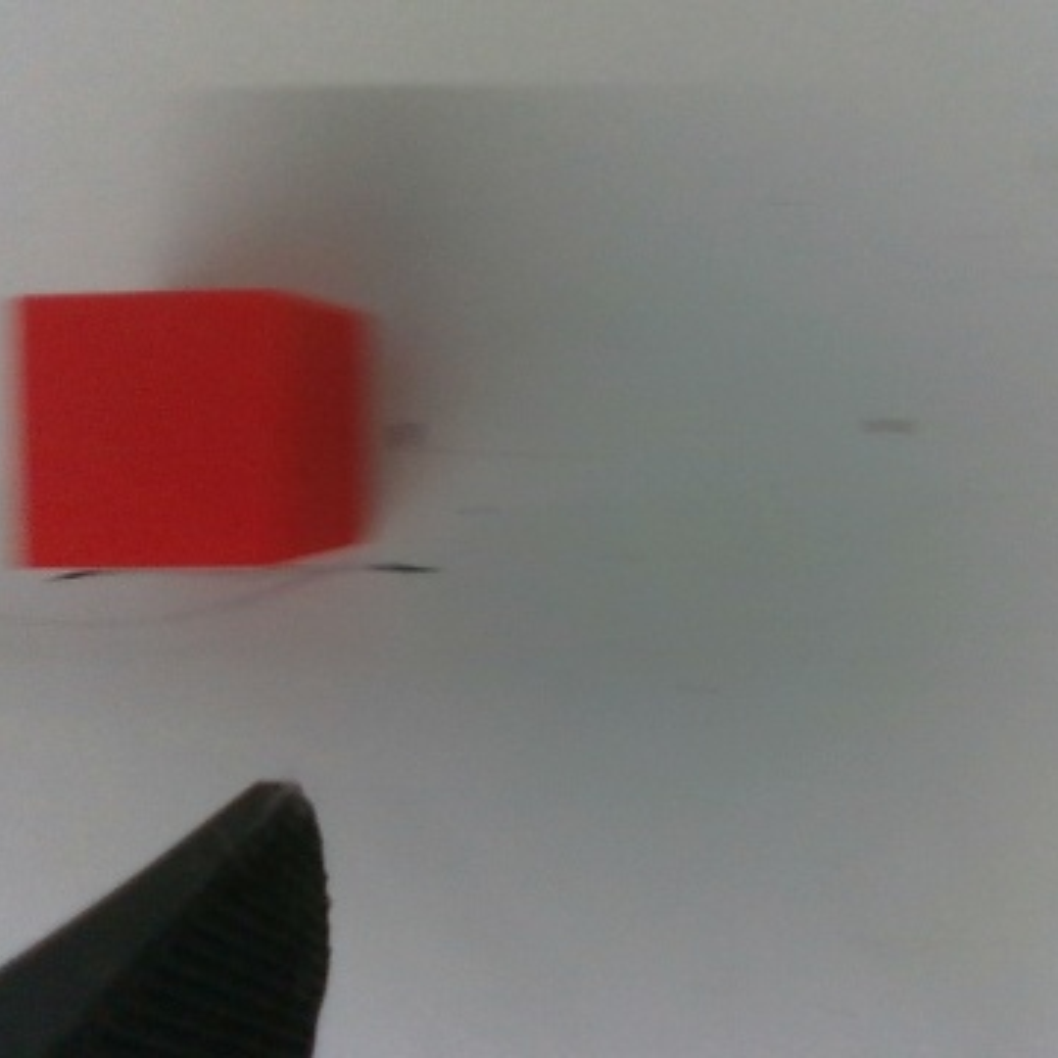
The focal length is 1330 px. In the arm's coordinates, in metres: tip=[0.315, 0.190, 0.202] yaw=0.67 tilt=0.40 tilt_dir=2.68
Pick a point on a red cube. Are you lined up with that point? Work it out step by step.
Red cube: pixel (192, 427)
Spot straight below the gripper: (824, 679)
Gap right in the image ~ -0.108 m
Gap up in the image ~ 0.049 m
Image right, in the arm's axes = (cos(yaw), sin(yaw)) = (cos(0.67), sin(0.67)) = (0.784, 0.621)
Image up, in the arm's axes = (-sin(yaw), cos(yaw)) = (-0.621, 0.784)
Move = gap right * image right + gap up * image up = -0.108 * (0.784, 0.621) + 0.049 * (-0.621, 0.784) = (-0.115, -0.029) m
New position = tip + move = (0.315, 0.190) + (-0.115, -0.029) = (0.200, 0.161) m
Distance to move = sqrt((-0.115)**2 + (-0.029)**2) = 0.119 m
Lined up (within 0.02 m)? 0.119 >= 0.02, so no
